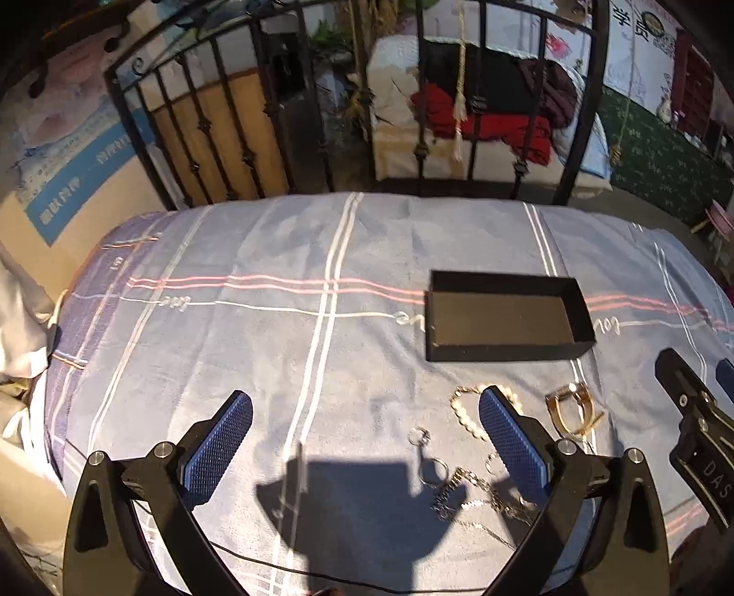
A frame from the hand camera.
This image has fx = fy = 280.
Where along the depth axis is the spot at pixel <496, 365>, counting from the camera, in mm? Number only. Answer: 279
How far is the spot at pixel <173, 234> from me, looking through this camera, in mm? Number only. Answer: 466
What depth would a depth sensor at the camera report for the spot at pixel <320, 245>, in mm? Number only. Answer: 390
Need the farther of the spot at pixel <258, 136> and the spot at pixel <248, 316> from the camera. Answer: spot at pixel <258, 136>
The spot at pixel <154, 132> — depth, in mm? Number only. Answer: 565
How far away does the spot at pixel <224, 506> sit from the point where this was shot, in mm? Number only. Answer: 198
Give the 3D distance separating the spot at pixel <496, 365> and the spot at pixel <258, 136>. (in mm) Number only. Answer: 710
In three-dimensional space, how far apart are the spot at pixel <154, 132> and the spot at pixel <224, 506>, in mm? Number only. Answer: 993
